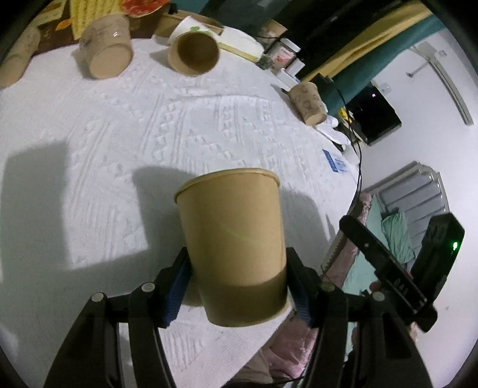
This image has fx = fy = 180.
| object width the plain brown paper cup at (233, 238) (centimetres) | 5.4 |
| nearer of the white tablecloth at (119, 143) and the plain brown paper cup at (233, 238) | plain brown paper cup |
